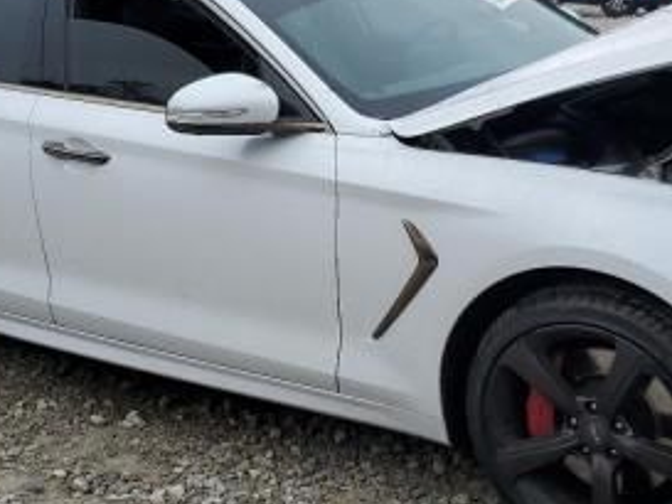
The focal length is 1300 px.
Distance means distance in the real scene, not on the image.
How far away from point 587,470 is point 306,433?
3.65 ft

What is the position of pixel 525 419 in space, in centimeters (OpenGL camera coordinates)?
(46, -41, -315)

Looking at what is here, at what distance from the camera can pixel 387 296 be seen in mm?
3249

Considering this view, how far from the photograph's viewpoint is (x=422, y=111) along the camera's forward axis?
337 cm

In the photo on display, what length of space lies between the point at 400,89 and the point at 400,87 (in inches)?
0.6

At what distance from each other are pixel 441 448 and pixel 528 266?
3.16 ft

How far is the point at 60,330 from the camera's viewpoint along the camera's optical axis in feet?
13.3

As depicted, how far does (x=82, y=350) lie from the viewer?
13.2 ft

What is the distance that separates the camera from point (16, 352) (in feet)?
15.6

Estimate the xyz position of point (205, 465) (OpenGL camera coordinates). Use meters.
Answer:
(-0.37, -0.61, -3.77)

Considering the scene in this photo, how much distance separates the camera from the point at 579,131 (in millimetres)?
3632

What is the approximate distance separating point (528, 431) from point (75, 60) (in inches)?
70.9

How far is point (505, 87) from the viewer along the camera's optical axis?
324cm

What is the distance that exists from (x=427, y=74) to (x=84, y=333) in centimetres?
129

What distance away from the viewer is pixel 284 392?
3.55 meters

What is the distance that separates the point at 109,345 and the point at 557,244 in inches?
61.7

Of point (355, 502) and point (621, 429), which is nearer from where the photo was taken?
point (621, 429)

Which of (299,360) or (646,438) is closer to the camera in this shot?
(646,438)

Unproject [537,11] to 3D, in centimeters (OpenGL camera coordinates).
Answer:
(69, 82, -438)

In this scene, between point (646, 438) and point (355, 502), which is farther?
point (355, 502)

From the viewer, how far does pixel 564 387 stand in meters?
3.01
